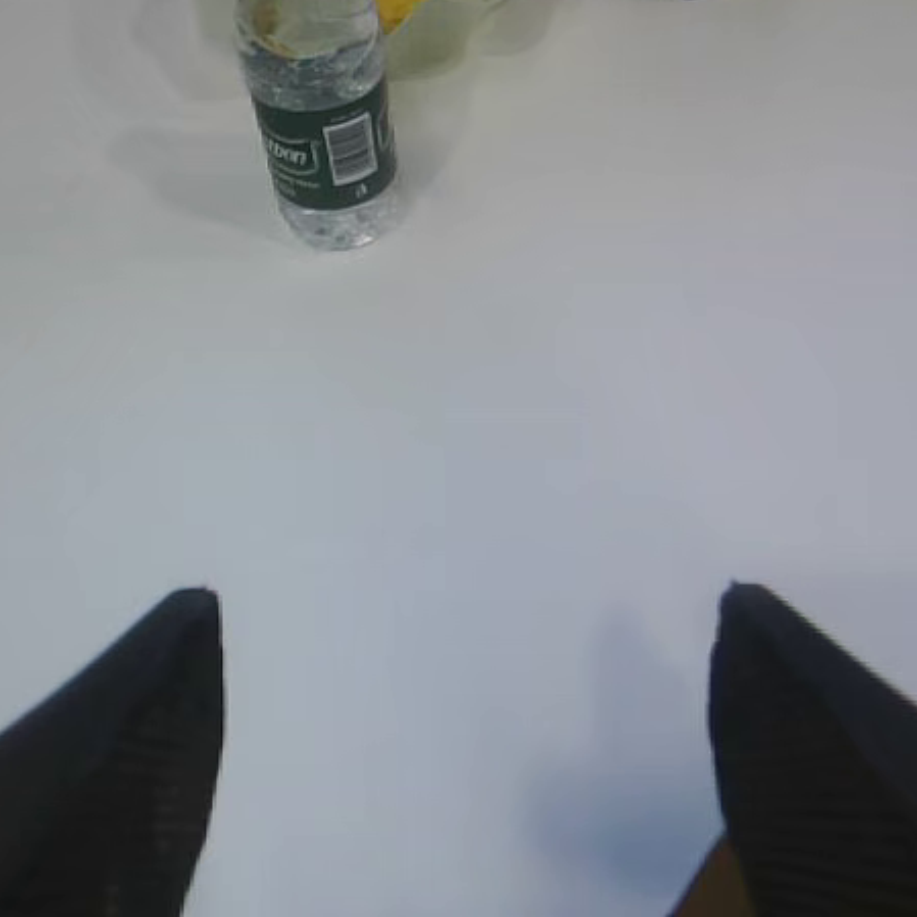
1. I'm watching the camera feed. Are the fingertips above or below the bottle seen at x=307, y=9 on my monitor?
below
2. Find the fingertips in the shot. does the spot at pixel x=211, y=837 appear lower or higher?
lower
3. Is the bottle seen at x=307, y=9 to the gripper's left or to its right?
left
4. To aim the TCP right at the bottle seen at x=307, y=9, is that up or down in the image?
up
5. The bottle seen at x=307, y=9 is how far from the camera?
approx. 38.2 cm
